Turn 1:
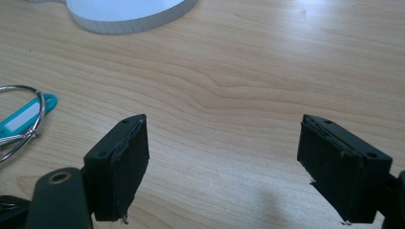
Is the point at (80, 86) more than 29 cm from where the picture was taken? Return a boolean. false
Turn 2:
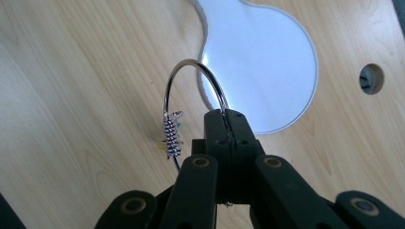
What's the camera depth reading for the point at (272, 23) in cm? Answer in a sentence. The depth of the point at (272, 23) is 28.4 cm.
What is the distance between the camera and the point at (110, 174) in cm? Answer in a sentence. The z-distance from the camera to the point at (110, 174) is 26.4 cm.
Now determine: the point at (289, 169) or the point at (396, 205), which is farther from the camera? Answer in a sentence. Looking at the point at (289, 169) and the point at (396, 205), the one further back is the point at (396, 205).
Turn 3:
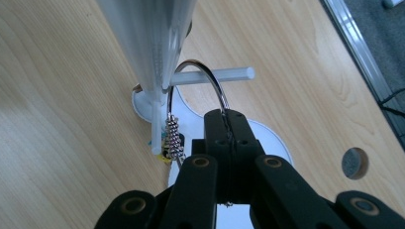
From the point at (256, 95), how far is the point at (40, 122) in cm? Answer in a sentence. As the crow flies, the point at (256, 95) to the point at (40, 122) is 26.5 cm.
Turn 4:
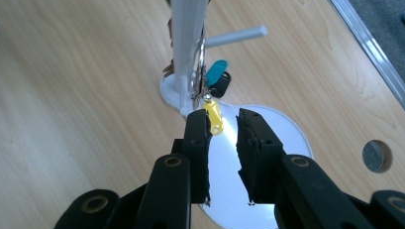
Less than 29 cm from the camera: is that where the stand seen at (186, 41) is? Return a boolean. true
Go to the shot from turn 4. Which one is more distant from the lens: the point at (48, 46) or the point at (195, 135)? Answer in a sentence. As for the point at (48, 46) and the point at (195, 135), the farther away is the point at (48, 46).
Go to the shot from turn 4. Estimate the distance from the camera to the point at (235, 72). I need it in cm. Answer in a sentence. In camera coordinates, the point at (235, 72) has a depth of 31.3 cm.
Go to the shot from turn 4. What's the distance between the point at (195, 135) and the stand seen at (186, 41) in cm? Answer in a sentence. A string stretched from the point at (195, 135) to the stand seen at (186, 41) would measure 8.8 cm.
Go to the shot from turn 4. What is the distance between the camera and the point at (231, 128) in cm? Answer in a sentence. Seen from the camera, the point at (231, 128) lies at a depth of 28.8 cm.
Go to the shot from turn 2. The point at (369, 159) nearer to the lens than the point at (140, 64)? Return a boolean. false
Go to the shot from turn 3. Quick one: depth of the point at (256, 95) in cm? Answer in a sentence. From where the picture was taken, the point at (256, 95) is about 29.4 cm away.
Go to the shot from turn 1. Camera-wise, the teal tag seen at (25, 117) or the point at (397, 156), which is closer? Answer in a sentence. From the camera's viewpoint, the closer of the teal tag seen at (25, 117) and the point at (397, 156) is the point at (397, 156).
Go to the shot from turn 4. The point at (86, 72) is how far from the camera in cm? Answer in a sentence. The point at (86, 72) sits 29.2 cm from the camera.
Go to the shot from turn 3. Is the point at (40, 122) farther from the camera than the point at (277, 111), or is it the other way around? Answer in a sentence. Of the point at (40, 122) and the point at (277, 111), the one farther from the camera is the point at (277, 111).
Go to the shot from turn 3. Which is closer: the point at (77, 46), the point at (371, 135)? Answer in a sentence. From the camera's viewpoint, the closer of the point at (77, 46) and the point at (371, 135) is the point at (77, 46).
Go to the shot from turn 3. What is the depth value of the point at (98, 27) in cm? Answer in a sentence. The depth of the point at (98, 27) is 26.0 cm.
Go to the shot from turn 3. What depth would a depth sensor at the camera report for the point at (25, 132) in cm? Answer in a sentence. Along the camera's viewing axis, the point at (25, 132) is 24.2 cm out.
